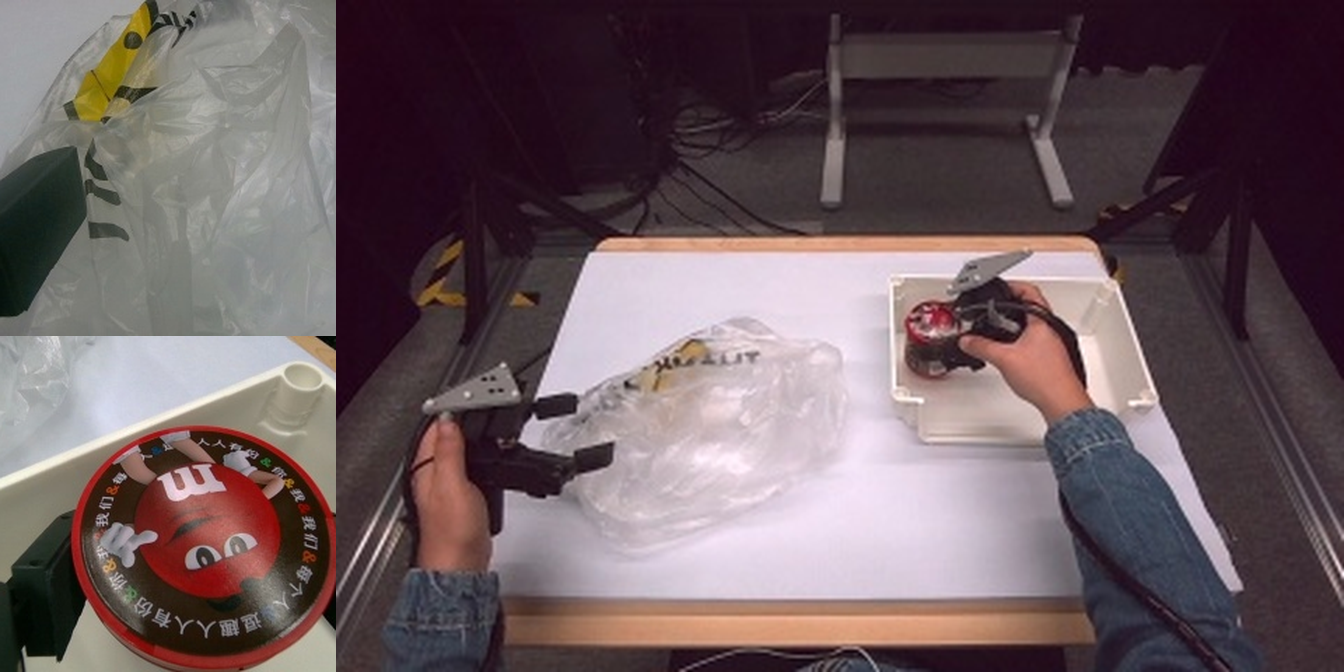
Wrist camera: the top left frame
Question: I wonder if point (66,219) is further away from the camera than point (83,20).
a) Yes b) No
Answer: b

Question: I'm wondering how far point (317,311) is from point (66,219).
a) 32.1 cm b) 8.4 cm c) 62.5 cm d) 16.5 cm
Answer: d

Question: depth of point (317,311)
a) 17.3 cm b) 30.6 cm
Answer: a

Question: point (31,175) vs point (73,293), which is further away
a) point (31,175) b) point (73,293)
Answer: b

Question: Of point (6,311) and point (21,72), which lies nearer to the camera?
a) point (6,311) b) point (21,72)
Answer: a

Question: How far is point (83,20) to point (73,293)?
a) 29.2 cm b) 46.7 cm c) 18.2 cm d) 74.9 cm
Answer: a

